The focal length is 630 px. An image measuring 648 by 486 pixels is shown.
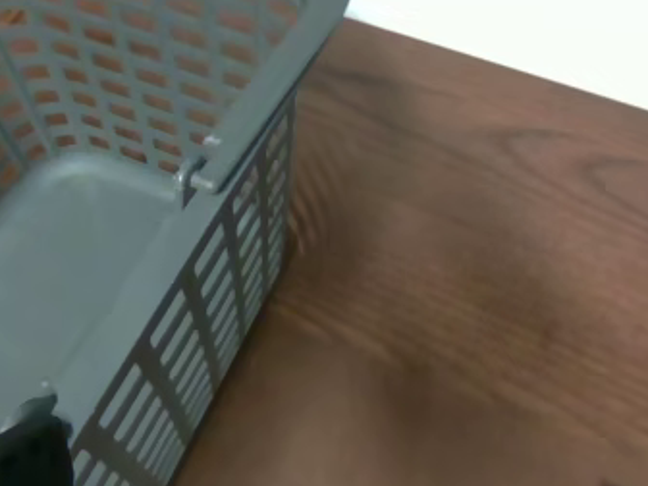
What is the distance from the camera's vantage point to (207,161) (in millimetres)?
230

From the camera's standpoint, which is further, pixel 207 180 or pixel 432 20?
pixel 432 20

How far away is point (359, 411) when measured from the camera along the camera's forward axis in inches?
18.23

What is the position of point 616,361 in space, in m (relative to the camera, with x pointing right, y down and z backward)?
(0.229, 0.093, -0.478)

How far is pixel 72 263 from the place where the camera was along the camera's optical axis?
50.3cm

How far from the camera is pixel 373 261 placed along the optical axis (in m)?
0.528

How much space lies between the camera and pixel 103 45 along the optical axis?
16.67 inches

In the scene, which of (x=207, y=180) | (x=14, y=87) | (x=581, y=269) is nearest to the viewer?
(x=207, y=180)

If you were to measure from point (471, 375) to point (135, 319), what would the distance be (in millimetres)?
327

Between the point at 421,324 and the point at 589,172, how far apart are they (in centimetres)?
22.9

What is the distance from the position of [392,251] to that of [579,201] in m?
0.181

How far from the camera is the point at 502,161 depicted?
58.1 cm

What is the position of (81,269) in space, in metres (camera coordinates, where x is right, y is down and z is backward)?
(-0.188, 0.020, -0.501)

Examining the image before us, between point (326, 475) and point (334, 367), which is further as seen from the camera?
point (334, 367)

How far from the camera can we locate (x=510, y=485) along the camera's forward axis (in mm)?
434

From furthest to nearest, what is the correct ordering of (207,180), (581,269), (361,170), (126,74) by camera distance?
(361,170)
(581,269)
(126,74)
(207,180)

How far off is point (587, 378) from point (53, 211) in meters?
0.448

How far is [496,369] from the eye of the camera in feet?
1.566

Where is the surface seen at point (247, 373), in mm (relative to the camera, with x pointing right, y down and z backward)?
(-57, 98, -480)

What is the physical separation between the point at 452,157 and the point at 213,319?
0.326 m

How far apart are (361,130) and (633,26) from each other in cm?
26.9

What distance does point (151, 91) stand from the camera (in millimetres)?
446

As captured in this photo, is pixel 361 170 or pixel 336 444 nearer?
pixel 336 444
